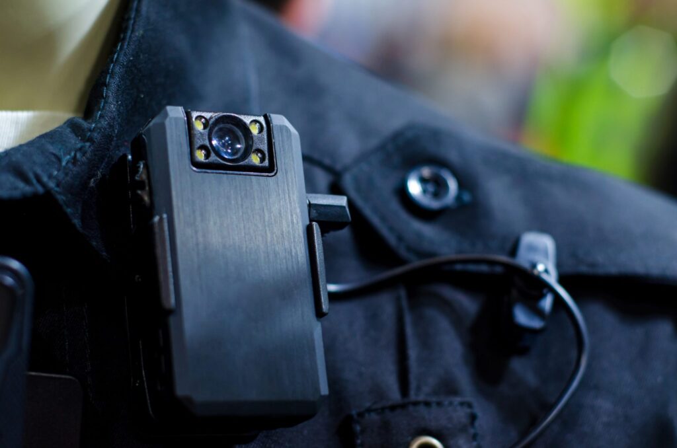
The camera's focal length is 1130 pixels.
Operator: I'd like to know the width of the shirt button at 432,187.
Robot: The estimated width of the shirt button at 432,187 is 1.5 centimeters.
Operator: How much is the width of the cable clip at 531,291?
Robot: The width of the cable clip at 531,291 is 1.2 centimeters.
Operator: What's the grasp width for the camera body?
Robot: Width-wise, the camera body comes in at 4.4 centimeters.
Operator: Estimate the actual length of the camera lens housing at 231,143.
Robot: The physical length of the camera lens housing at 231,143 comes to roughly 2.2 centimeters.
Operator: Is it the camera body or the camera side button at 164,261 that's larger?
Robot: Comparing the real dimensions of the camera body and the camera side button at 164,261, the bigger is the camera body.
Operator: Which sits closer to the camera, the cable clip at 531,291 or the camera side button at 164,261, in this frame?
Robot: Of the cable clip at 531,291 and the camera side button at 164,261, the one in front from the camera's view is the camera side button.
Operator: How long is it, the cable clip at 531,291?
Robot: Lengthwise, the cable clip at 531,291 comes in at around 3.5 centimeters.
